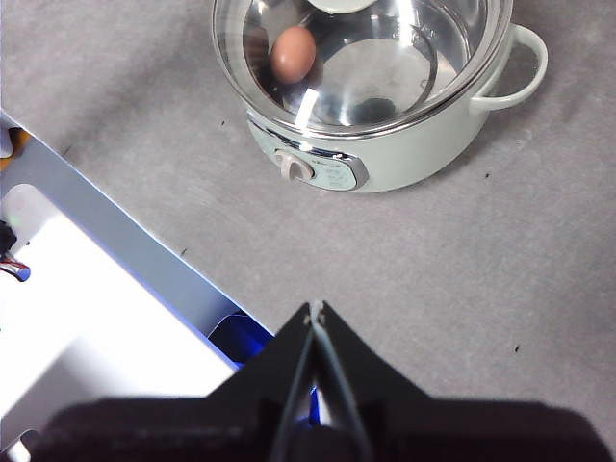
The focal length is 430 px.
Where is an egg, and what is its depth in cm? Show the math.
Position in the image: (294, 52)
Endpoints: (282, 82), (304, 28)
Span in the image = √((304 - 282)² + (82 - 28)²) = 58 px
Real span ≈ 5.6 cm
Distance = focal length · real span / span in the image = 430 · 5.6 / 58 = 41.5 cm
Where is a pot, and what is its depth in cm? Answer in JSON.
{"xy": [392, 100], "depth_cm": 43.1}
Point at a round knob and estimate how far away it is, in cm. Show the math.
Position in the image: (294, 167)
Endpoints: (274, 157), (309, 178)
Span in the image = √((309 - 274)² + (178 - 157)²) = 41 px
Real span ≈ 3.6 cm
Distance = focal length · real span / span in the image = 430 · 3.6 / 41 = 37.8 cm
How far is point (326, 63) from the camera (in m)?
0.471
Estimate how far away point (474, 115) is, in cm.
35.9
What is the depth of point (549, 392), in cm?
37.3
